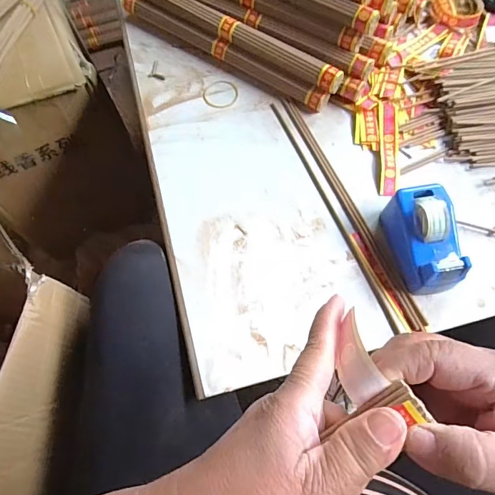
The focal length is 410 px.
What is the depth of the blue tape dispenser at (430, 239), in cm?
40.3
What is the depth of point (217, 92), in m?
0.519
